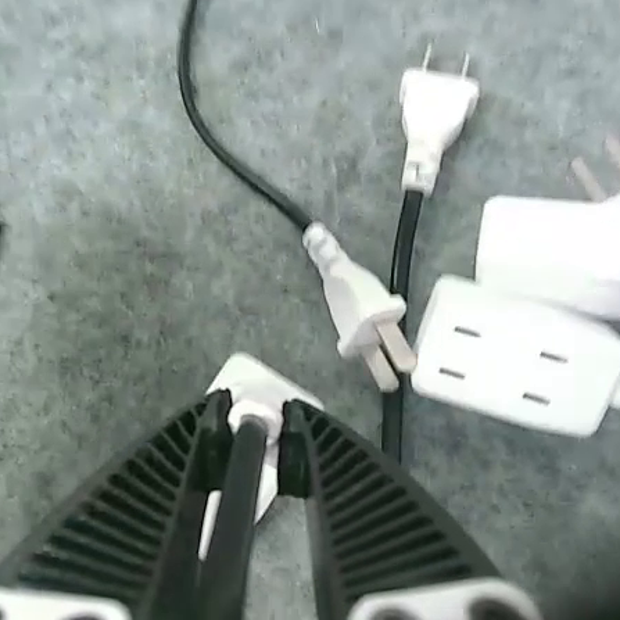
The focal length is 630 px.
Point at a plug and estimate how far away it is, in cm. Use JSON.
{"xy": [438, 100], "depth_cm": 18.9}
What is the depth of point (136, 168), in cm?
20.6
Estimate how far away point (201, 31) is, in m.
0.210
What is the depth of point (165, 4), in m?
0.212
